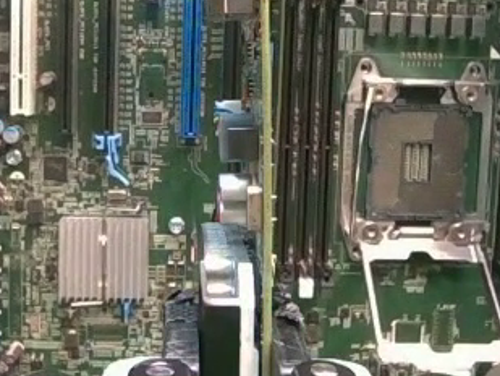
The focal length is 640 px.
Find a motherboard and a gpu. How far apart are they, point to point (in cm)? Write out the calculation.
Motherboard: pixel (136, 52), depth ≈ 31.7 cm
Gpu: pixel (232, 321), depth ≈ 12.4 cm
Gap in the image plane ≈ 8.3 cm
Depth gap = 31.7 - 12.4 = 19.3 cm
Total distance = √(gap in the image plane² + depth gap²) = √(8.3² + 19.3²) = 21.0 cm
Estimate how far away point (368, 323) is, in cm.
33.1
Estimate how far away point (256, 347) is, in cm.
12.8
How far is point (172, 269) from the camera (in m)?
0.325
